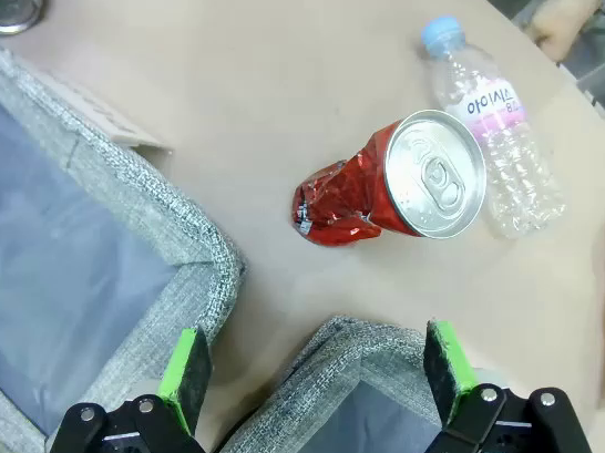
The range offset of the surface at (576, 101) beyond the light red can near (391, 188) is 6.7 inches.
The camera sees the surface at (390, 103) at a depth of 11.1 inches.
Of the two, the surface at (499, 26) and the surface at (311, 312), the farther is the surface at (499, 26).
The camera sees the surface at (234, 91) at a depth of 10.5 inches.
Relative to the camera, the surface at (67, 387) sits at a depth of 8.6 inches.
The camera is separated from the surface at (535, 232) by 11.2 inches.
